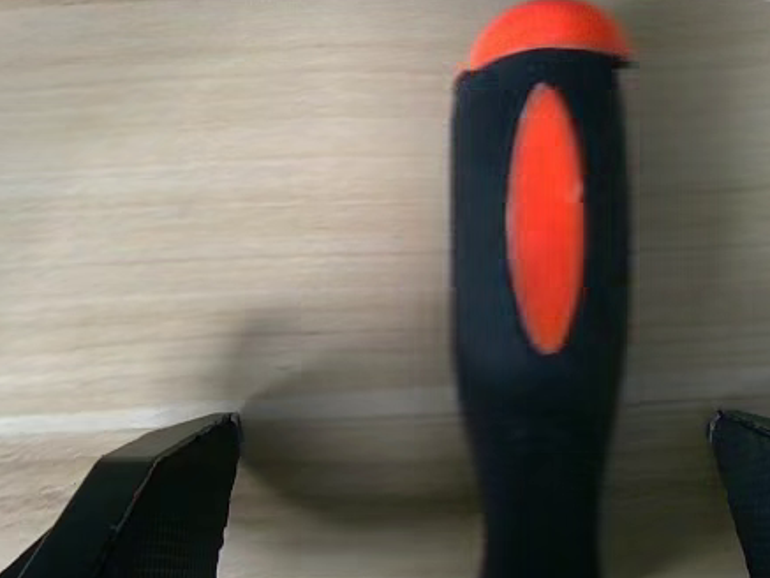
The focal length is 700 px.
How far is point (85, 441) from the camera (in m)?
0.106
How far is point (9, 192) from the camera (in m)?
0.109
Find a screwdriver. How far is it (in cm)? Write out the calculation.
Pixel: (541, 191)
Endpoints: (460, 395), (615, 396)
Size in pixels = √((615 − 460)² + (396 − 395)²) = 155 px
Actual size ≈ 2.0 cm
Distance from the camera = focal length × actual size ÷ size in pixels = 700 × 2.0 ÷ 155 = 9.0 cm
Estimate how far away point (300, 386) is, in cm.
10.6
